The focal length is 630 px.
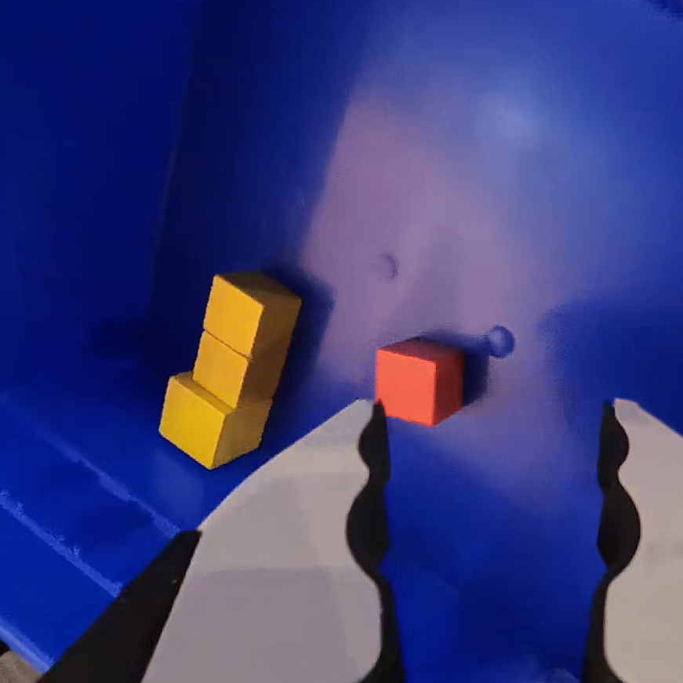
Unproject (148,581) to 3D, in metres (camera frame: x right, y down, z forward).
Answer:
(-0.024, 0.032, 0.086)

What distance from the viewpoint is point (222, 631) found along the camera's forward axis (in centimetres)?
7.6

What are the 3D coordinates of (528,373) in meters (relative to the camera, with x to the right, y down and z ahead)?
(0.057, 0.010, 0.186)

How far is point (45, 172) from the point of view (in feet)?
0.733

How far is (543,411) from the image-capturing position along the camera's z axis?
0.185 m

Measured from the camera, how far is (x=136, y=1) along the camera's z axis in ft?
0.714

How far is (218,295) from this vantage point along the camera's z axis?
0.733 ft

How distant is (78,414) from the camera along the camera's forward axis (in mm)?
251

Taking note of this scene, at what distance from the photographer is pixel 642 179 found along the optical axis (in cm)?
15.9

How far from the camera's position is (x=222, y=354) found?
0.747 ft

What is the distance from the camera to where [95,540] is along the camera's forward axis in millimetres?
207
